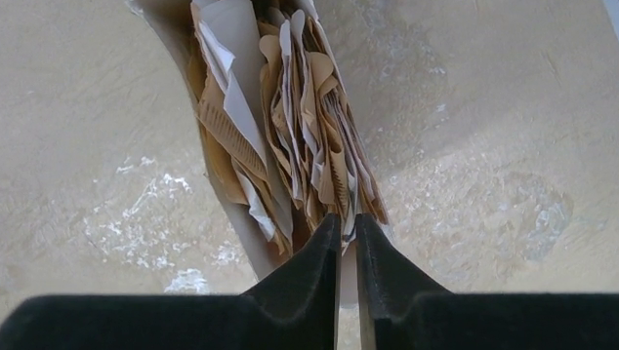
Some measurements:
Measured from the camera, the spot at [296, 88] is 0.151 m away.
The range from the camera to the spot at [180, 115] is 0.293 m.
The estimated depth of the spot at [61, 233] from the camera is 0.326 m.
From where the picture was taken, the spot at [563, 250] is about 0.299 m away.
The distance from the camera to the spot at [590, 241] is 0.295 m.
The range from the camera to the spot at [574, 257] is 0.300 m.
